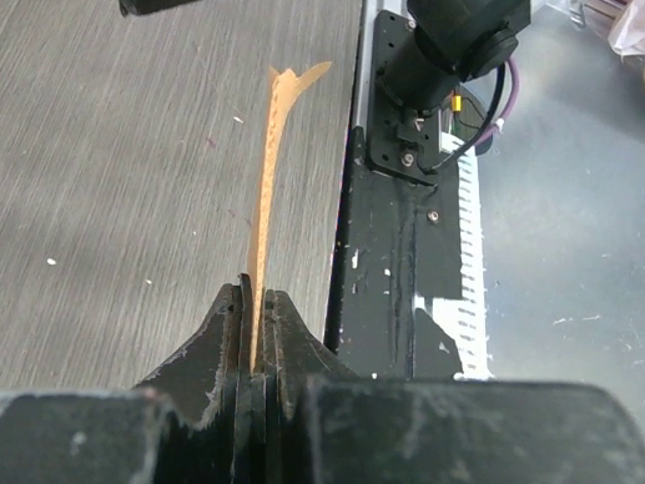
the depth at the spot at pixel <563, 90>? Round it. Maybe 65cm.
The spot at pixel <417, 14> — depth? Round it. Its depth is about 43cm.
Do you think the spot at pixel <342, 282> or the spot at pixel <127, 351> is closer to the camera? The spot at pixel <127, 351> is in front.
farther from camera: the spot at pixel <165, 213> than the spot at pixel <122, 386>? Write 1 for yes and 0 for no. 1
